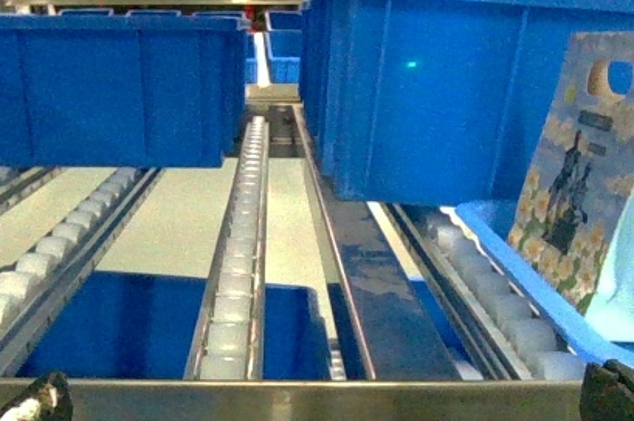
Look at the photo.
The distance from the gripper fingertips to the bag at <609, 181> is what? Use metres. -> 0.281
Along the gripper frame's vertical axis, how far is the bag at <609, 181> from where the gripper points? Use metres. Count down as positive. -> 0.065
